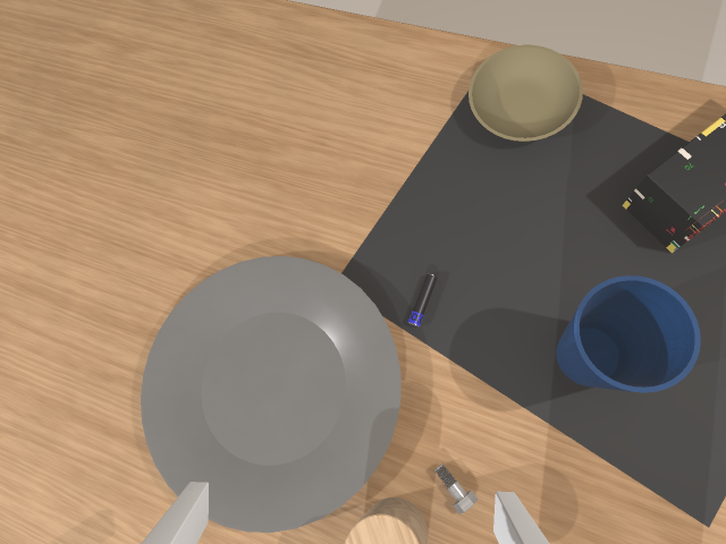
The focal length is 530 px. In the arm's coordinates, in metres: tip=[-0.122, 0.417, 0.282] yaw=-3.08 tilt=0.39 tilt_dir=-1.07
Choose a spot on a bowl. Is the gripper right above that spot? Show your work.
Bowl: pixel (525, 93)
Going straight down, the gripper lands at: (415, 452)
Gap right in the picture ≈ 0.098 m
Gap up in the picture ≈ 0.313 m
Picture right, in the arm's axes = (cos(yaw), sin(yaw)) = (cos(-3.08), sin(-3.08)) = (-0.998, -0.062)
Picture up, in the arm's axes = (-sin(yaw), cos(yaw)) = (0.062, -0.998)
Move = gap right × picture right + gap up × picture up = 0.098 × (-0.998, -0.062) + 0.313 × (0.062, -0.998) = (-0.078, -0.318) m
Goal = tip + move = (-0.122, 0.417) + (-0.078, -0.318) = (-0.200, 0.099) m
Distance to move = √((-0.078)² + (-0.318)²) = 0.327 m
Lined up (within 0.02 m)? 0.327 ≥ 0.02, so no
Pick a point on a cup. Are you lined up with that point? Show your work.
Cup: pixel (630, 337)
Going straight down, the gripper lands at: (415, 452)
Gap right in the picture ≈ 0.157 m
Gap up in the picture ≈ 0.087 m
Picture right, in the arm's axes = (cos(yaw), sin(yaw)) = (cos(-3.08), sin(-3.08)) = (-0.998, -0.062)
Picture up, in the arm's axes = (-sin(yaw), cos(yaw)) = (0.062, -0.998)
Move = gap right × picture right + gap up × picture up = 0.157 × (-0.998, -0.062) + 0.087 × (0.062, -0.998) = (-0.151, -0.097) m
Goal = tip + move = (-0.122, 0.417) + (-0.151, -0.097) = (-0.273, 0.320) m
Distance to move = √((-0.151)² + (-0.097)²) = 0.179 m
Lined up (within 0.02 m)? 0.179 ≥ 0.02, so no
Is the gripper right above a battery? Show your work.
Battery: pixel (422, 299)
Going straight down, the gripper lands at: (415, 452)
Gap right in the picture ≈ 0.005 m
Gap up in the picture ≈ 0.120 m
Picture right, in the arm's axes = (cos(yaw), sin(yaw)) = (cos(-3.08), sin(-3.08)) = (-0.998, -0.062)
Picture up, in the arm's axes = (-sin(yaw), cos(yaw)) = (0.062, -0.998)
Move = gap right × picture right + gap up × picture up = 0.005 × (-0.998, -0.062) + 0.120 × (0.062, -0.998) = (0.002, -0.120) m
Goal = tip + move = (-0.122, 0.417) + (0.002, -0.120) = (-0.120, 0.297) m
Distance to move = √(0.002² + (-0.120)²) = 0.120 m
Lined up (within 0.02 m)? 0.120 ≥ 0.02, so no
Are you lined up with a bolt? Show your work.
Bolt: pixel (456, 490)
Going straight down, the gripper lands at: (415, 452)
Gap right in the picture ≈ 0.031 m
Gap up in the picture ≈ -0.025 m
Picture right, in the arm's axes = (cos(yaw), sin(yaw)) = (cos(-3.08), sin(-3.08)) = (-0.998, -0.062)
Picture up, in the arm's axes = (-sin(yaw), cos(yaw)) = (0.062, -0.998)
Move = gap right × picture right + gap up × picture up = 0.031 × (-0.998, -0.062) + (-0.025) × (0.062, -0.998) = (-0.032, 0.023) m
Goal = tip + move = (-0.122, 0.417) + (-0.032, 0.023) = (-0.154, 0.440) m
Distance to move = √((-0.032)² + 0.023²) = 0.039 m
Lined up (within 0.02 m)? 0.039 ≥ 0.02, so no
